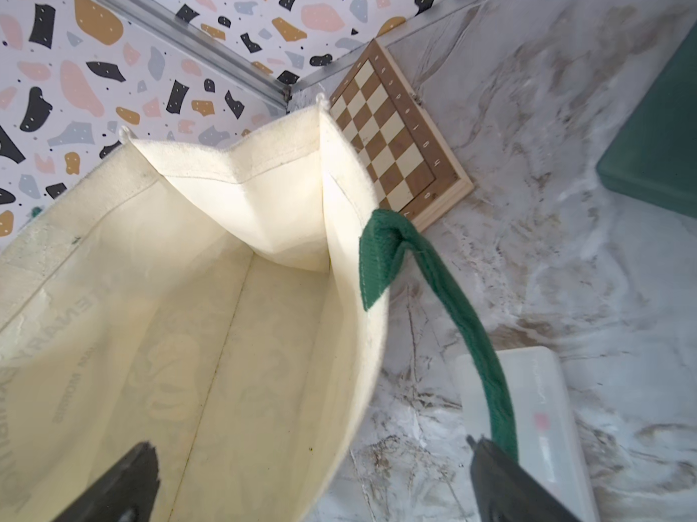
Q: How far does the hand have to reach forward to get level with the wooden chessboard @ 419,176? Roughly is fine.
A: 27 centimeters
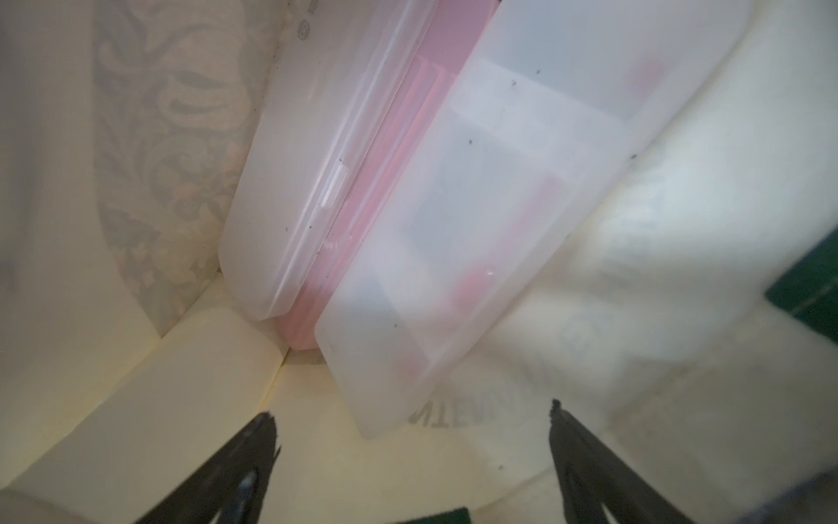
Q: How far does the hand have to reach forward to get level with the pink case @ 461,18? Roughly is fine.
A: 10 centimeters
